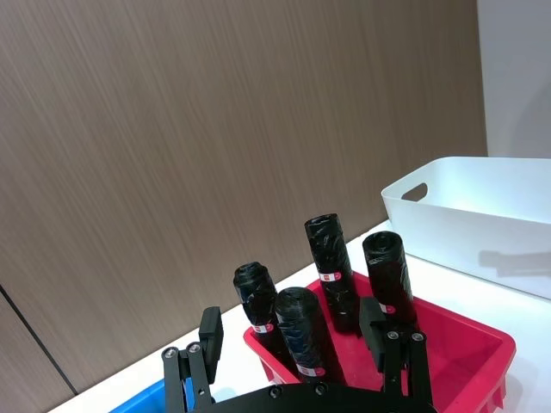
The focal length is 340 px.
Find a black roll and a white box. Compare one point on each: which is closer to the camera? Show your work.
Black roll: pixel (303, 326), depth ≈ 29.6 cm
White box: pixel (480, 221), depth ≈ 44.1 cm
Depths: 29.6 < 44.1
Answer: black roll
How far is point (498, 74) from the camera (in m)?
0.774
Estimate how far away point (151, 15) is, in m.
0.473
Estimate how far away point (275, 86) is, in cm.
57.7
